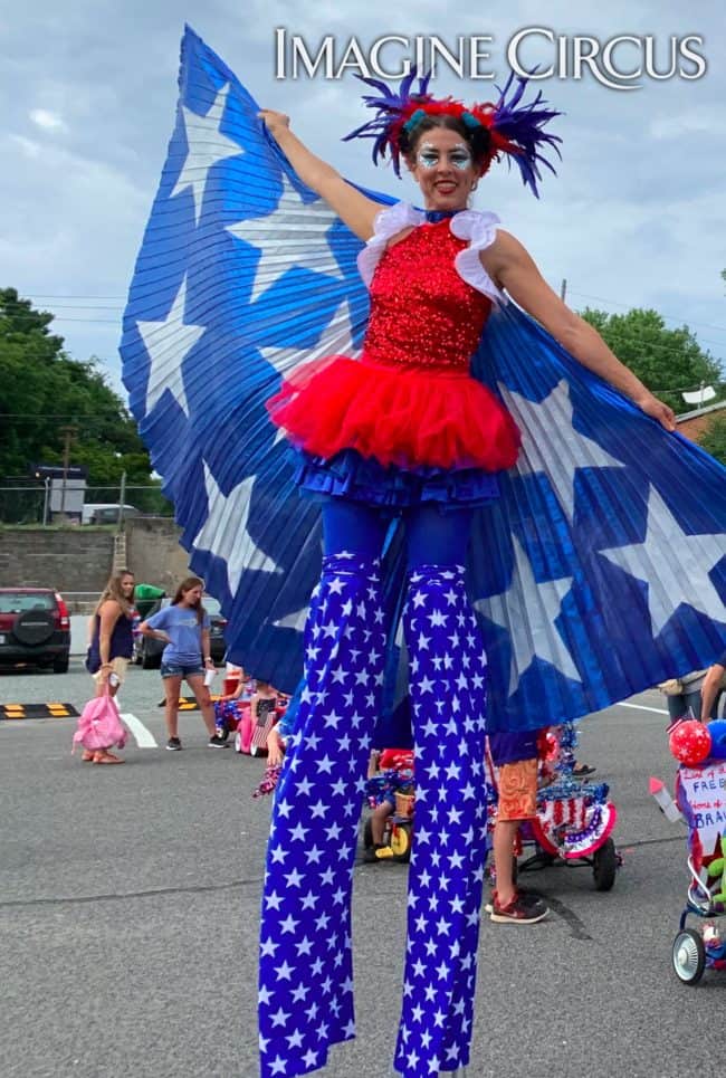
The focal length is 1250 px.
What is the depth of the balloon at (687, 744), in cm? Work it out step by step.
Endpoints: (689, 720), (689, 768)
Real span ≈ 16.5 cm
Apparent span = 768 - 720 = 48 px
Depth = focal length × real span / apparent span = 1250 × 16.5 / 48 = 429.7 cm
